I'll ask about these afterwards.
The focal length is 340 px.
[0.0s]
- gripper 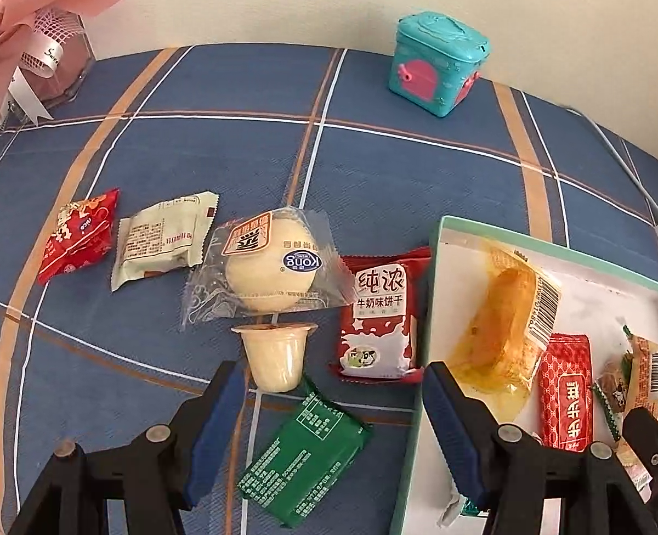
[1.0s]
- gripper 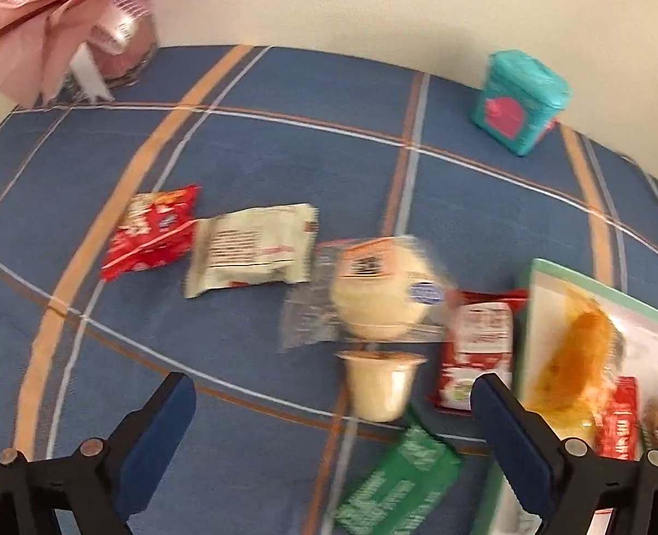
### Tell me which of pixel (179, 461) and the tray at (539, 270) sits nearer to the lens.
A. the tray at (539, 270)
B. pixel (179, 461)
B

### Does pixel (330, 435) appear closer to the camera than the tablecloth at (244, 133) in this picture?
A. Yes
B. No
A

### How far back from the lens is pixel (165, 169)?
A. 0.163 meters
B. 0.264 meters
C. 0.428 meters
B

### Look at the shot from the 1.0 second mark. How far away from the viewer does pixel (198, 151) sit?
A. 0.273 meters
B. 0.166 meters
A

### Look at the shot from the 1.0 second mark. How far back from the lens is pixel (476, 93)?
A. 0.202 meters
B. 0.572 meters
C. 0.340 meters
C

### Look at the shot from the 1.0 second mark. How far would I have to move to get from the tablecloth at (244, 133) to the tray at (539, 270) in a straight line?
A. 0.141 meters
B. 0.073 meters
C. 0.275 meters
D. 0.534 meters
C

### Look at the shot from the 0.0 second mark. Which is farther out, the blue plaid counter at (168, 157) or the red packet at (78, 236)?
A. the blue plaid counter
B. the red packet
A

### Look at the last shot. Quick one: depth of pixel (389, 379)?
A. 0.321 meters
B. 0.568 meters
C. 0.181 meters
C

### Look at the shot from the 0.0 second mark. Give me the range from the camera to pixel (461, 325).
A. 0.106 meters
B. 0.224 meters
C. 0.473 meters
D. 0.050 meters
B

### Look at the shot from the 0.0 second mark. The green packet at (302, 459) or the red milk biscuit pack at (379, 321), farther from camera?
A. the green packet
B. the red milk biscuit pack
B

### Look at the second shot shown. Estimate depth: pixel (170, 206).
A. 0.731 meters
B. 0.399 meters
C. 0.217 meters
C

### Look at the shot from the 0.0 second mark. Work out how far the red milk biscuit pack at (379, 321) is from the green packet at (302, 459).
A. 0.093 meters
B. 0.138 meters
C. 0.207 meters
A

